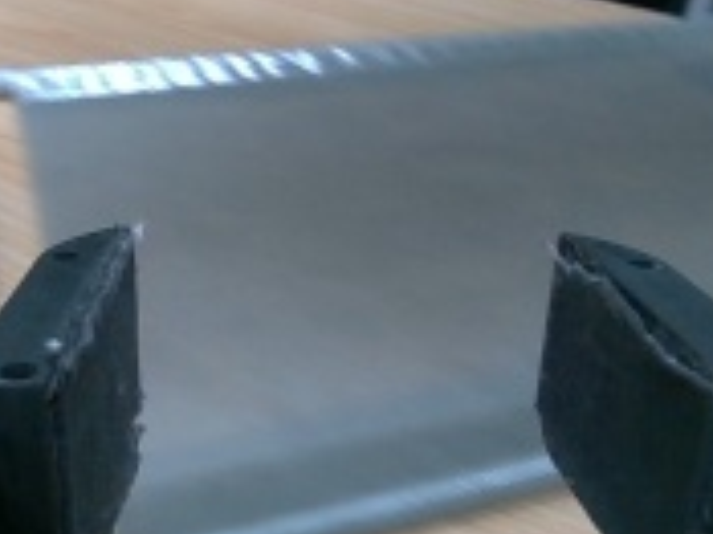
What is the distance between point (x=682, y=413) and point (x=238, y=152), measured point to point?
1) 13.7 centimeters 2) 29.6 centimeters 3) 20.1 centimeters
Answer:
2
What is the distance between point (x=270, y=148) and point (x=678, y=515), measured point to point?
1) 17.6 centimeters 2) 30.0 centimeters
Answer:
2
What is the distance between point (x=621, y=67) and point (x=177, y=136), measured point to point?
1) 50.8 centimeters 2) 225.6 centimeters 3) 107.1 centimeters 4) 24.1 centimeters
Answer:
4
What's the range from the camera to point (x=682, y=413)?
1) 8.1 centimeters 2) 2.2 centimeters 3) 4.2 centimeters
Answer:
1
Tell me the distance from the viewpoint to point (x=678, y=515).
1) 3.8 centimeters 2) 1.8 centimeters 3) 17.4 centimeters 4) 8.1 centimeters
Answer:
4
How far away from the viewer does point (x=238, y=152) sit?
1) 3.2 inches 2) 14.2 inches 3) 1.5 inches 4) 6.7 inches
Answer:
2
